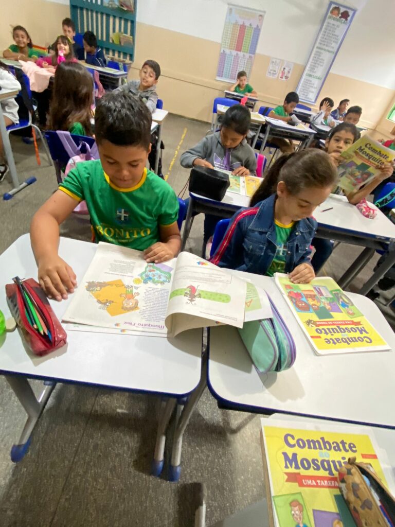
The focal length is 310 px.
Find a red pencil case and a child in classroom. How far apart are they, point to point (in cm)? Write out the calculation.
Red pencil case: at (47, 315), depth ≈ 59.3 cm
Child in classroom: at (110, 197), depth ≈ 90.8 cm
Gap across the image ≈ 29.5 cm
Depth gap = 90.8 - 59.3 = 31.5 cm
Distance = sqrt(gap across the image^2 + depth gap^2) = sqrt(29.5^2 + 31.5^2) = 43.2 cm
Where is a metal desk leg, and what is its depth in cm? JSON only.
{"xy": [184, 422], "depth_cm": 88.6}
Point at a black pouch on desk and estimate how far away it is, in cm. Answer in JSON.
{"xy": [209, 182], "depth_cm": 127.6}
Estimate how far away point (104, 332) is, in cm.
63.3
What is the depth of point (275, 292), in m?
0.835
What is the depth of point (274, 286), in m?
0.852
